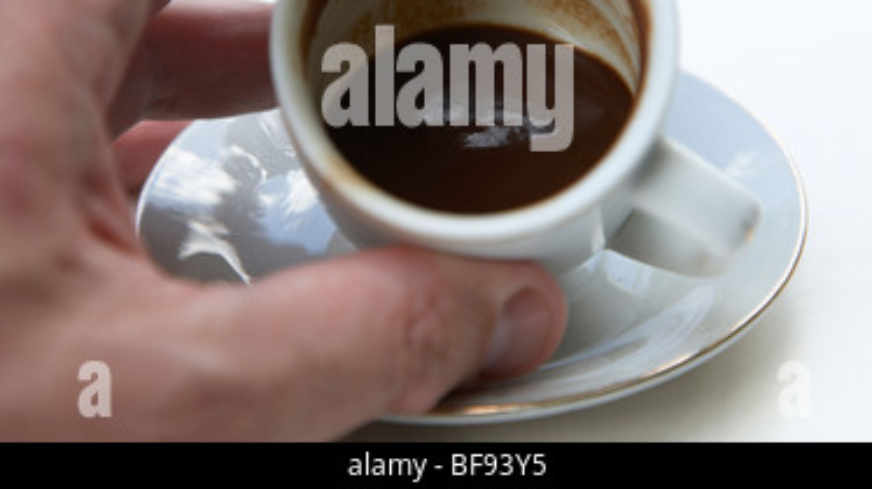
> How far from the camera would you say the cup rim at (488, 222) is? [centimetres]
25.5
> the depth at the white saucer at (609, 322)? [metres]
0.295
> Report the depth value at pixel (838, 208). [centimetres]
32.8
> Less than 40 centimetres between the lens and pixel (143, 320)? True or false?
true
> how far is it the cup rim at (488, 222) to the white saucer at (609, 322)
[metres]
0.050
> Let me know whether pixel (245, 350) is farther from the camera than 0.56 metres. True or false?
false
